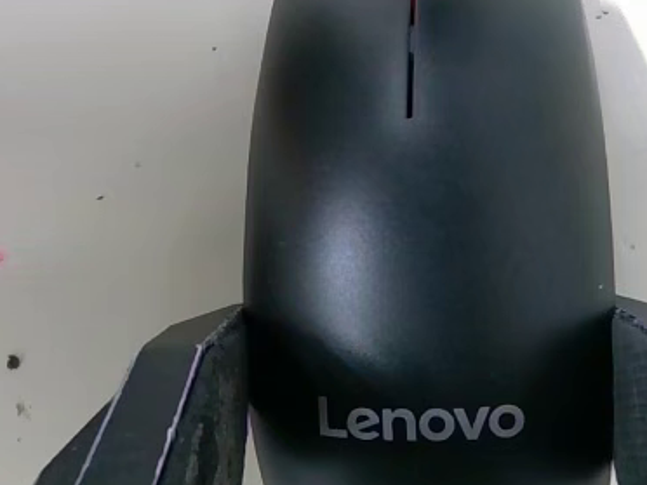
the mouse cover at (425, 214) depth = 3.4 inches
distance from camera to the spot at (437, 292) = 3.3 inches
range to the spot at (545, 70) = 3.8 inches
